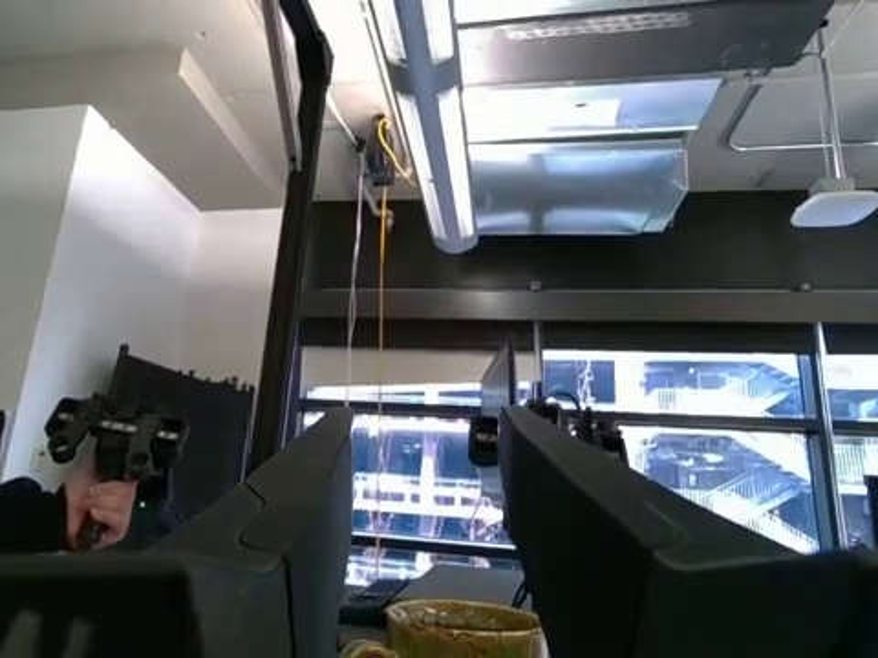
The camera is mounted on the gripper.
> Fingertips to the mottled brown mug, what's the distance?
I estimate 28.5 centimetres.
